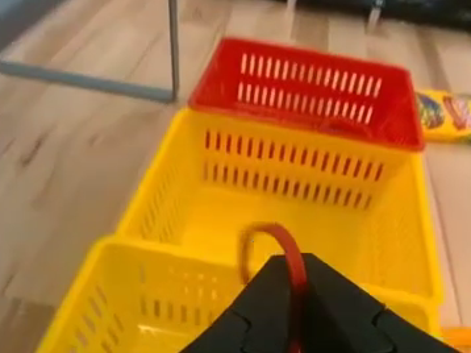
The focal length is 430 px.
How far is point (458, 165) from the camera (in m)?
0.354
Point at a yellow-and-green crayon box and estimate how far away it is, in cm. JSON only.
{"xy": [462, 117], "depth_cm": 38.5}
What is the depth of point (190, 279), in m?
0.196
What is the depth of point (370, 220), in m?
0.290
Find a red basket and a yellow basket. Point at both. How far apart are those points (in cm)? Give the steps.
Red basket: at (342, 96), depth ≈ 36.0 cm
Yellow basket: at (241, 173), depth ≈ 29.0 cm
Gap across the image ≈ 10.8 cm
Depth gap = 36.0 - 29.0 = 7.0 cm
Total distance = √(gap across the image² + depth gap²) = √(10.8² + 7.0²) = 12.9 cm
